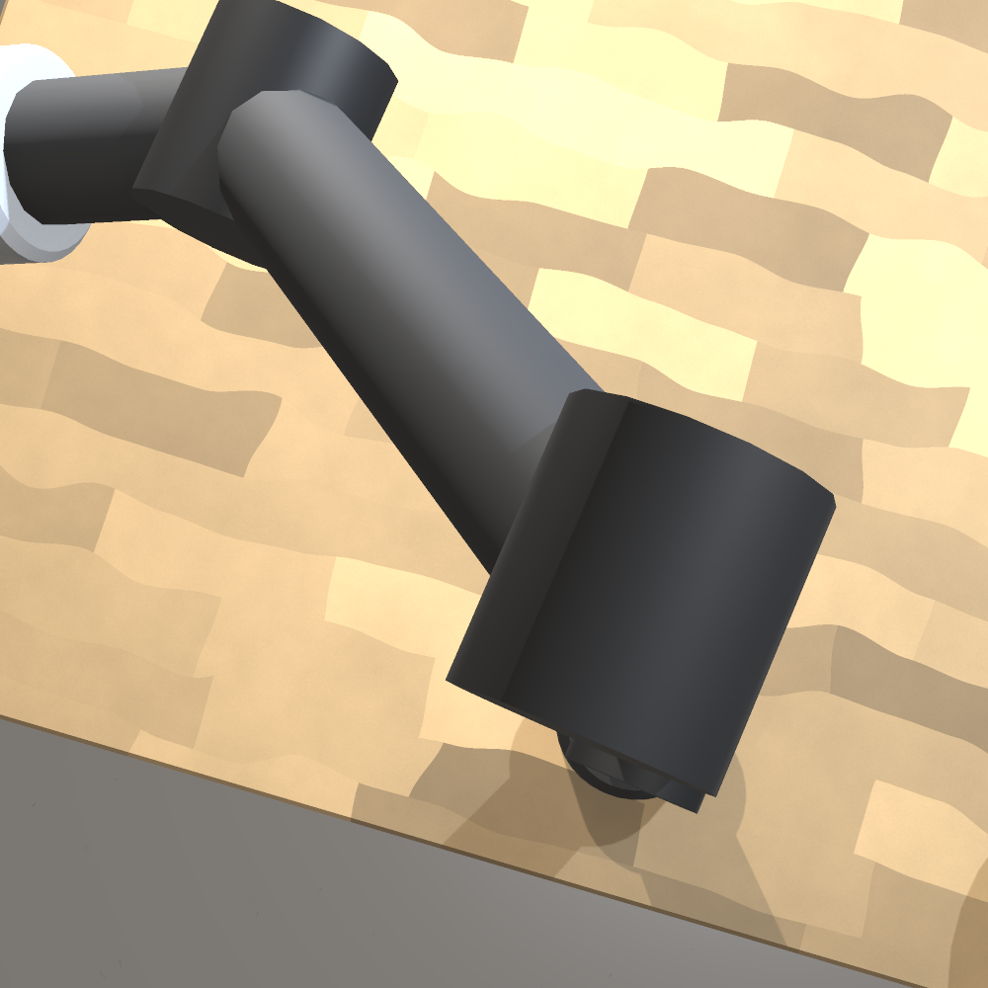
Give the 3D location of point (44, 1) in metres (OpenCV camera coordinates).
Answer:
(-0.210, -0.230, 0.994)

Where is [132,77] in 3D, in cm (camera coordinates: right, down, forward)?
(-9.7, -11.2, 57.3)

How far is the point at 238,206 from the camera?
52.7cm

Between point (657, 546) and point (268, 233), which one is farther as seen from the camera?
point (268, 233)

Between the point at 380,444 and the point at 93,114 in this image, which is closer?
the point at 93,114

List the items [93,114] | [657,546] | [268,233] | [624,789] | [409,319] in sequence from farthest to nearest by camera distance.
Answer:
1. [624,789]
2. [93,114]
3. [268,233]
4. [409,319]
5. [657,546]

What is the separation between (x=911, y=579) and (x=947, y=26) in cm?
26.0

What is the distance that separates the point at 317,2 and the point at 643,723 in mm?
698

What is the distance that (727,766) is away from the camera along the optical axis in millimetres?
381

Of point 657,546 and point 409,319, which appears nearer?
point 657,546

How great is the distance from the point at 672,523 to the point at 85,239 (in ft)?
2.189

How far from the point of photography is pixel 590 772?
91.6 cm

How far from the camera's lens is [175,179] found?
54.3 centimetres

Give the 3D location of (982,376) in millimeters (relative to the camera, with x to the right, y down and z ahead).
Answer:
(223, -53, 971)

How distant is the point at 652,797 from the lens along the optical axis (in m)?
0.918

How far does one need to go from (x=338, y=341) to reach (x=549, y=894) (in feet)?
4.583

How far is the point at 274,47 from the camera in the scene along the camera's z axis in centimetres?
54.5

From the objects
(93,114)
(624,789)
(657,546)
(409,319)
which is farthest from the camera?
(624,789)

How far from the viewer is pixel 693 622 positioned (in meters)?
0.361

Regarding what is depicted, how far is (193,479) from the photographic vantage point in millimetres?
967

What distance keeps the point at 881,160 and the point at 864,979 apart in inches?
39.47

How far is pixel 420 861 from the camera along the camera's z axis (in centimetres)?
181.4

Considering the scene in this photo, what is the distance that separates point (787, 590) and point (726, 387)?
603 mm
